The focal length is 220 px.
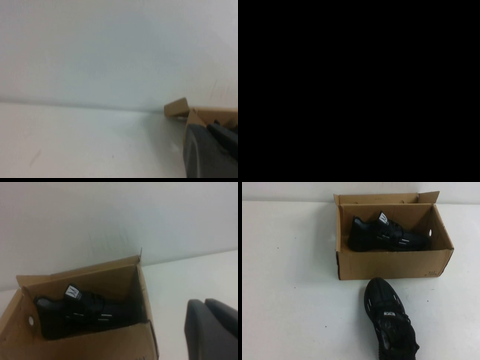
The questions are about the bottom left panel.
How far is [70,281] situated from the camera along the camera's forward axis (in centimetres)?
58.4

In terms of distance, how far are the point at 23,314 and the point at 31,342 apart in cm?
7.5

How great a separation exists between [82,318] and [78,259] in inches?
11.94

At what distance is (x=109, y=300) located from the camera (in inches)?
22.40

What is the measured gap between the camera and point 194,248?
0.750 meters

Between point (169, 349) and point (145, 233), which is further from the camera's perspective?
point (145, 233)

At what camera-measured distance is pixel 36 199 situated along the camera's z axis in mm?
659

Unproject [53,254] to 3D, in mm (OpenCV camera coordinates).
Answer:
(-215, -65, 771)

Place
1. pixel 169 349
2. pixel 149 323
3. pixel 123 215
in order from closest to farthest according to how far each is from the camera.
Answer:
pixel 149 323 < pixel 169 349 < pixel 123 215

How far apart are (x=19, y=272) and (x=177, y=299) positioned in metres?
0.563

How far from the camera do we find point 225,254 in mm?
729

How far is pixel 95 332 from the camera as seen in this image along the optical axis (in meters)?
0.542

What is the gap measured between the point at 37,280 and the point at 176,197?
0.478 m

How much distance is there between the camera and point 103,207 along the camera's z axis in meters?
0.678

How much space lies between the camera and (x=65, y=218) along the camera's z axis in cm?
69.5

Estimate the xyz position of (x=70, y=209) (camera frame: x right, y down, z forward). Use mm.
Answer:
(-136, -195, 678)

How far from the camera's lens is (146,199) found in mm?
665

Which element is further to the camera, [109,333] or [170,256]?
[170,256]

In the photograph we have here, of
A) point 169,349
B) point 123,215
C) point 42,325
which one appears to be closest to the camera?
point 169,349

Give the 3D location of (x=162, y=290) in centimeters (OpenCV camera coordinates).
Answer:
(13.5, 4.9, 64.8)

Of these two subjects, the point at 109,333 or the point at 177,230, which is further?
the point at 177,230

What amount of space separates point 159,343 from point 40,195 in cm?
51.7

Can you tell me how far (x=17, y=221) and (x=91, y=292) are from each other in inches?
13.42
